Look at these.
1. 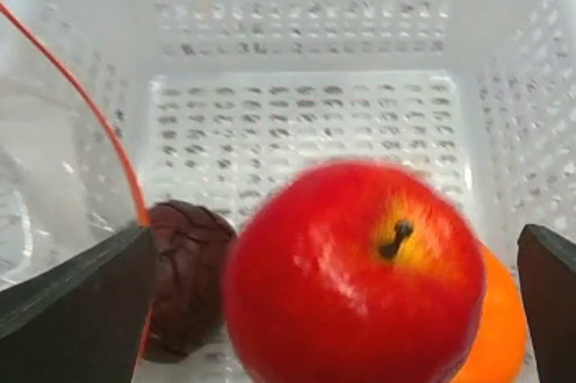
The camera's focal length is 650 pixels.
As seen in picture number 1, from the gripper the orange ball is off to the right.
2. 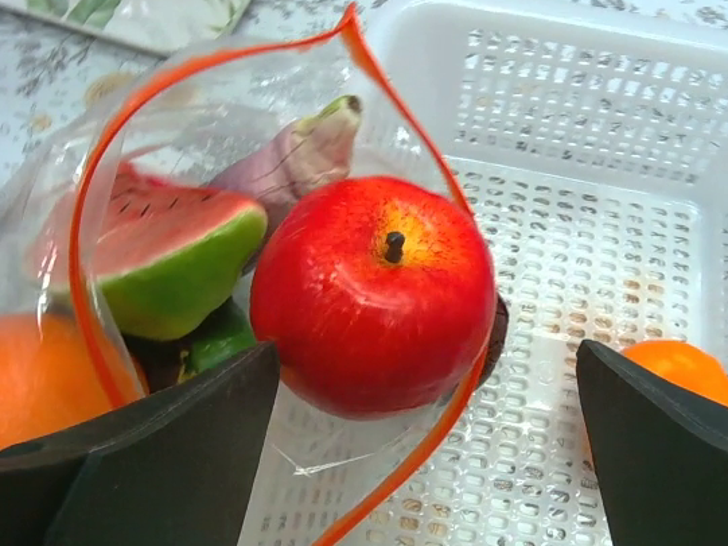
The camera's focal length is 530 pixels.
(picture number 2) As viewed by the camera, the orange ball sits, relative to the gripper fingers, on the left.
